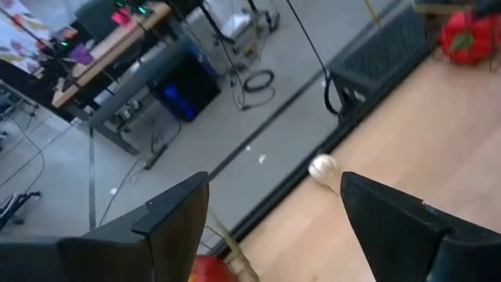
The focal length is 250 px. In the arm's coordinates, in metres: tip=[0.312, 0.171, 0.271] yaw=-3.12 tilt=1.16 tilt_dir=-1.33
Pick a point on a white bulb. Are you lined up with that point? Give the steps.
White bulb: at (322, 168)
Spot straight below the gripper: below the image
Gap right in the image ≈ -0.012 m
Gap up in the image ≈ 0.177 m
Image right, in the arm's axes = (cos(yaw), sin(yaw)) = (cos(-3.12), sin(-3.12)) = (-1.000, -0.022)
Image up, in the arm's axes = (-sin(yaw), cos(yaw)) = (0.022, -1.000)
Move = gap right · image right + gap up · image up = -0.012 · (-1.000, -0.022) + 0.177 · (0.022, -1.000) = (0.016, -0.177) m
Target = tip + move = (0.312, 0.171) + (0.016, -0.177) = (0.328, -0.006) m
Length of the move = √(0.016² + (-0.177)²) = 0.178 m
Lined up (within 0.02 m)? 0.178 ≥ 0.02, so no
